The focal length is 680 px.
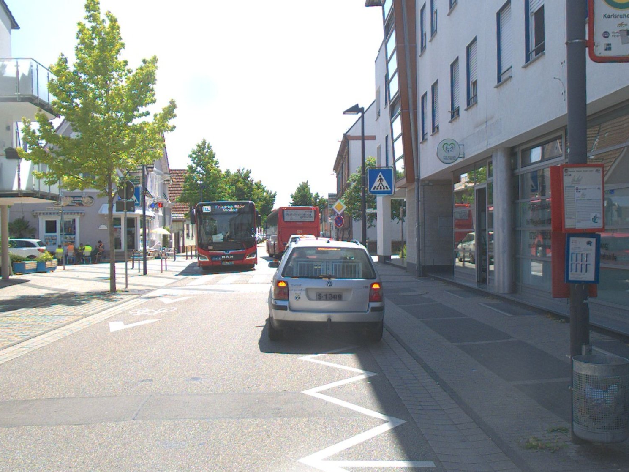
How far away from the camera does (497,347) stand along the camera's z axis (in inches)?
361

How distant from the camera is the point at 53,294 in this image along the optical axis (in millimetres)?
19694

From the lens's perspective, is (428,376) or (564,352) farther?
(564,352)

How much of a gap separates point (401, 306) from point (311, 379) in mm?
7382

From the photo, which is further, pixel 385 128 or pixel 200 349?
pixel 385 128

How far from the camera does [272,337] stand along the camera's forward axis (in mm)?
10146

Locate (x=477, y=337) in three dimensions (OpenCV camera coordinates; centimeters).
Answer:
(240, 142, 996)

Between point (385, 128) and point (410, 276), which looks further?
point (385, 128)

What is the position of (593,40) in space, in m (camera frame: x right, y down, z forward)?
(2.01, -1.34, 4.87)

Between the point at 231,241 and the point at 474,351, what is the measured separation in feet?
69.7

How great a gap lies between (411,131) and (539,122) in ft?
38.7

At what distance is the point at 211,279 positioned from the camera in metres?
24.4

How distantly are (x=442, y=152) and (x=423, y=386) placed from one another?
35.5ft

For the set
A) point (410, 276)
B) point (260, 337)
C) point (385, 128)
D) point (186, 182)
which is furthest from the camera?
point (186, 182)

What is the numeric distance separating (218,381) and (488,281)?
430 inches

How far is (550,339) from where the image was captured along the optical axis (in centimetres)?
924

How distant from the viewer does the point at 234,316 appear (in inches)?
517

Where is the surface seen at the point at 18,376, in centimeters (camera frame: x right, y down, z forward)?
(-343, 155, 799)

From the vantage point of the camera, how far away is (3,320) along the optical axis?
13596 millimetres

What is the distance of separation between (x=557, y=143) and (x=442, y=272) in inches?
411

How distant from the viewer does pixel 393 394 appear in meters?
6.70

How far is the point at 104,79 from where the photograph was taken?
19.5 metres

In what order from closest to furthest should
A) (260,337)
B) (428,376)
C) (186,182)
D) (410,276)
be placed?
(428,376)
(260,337)
(410,276)
(186,182)
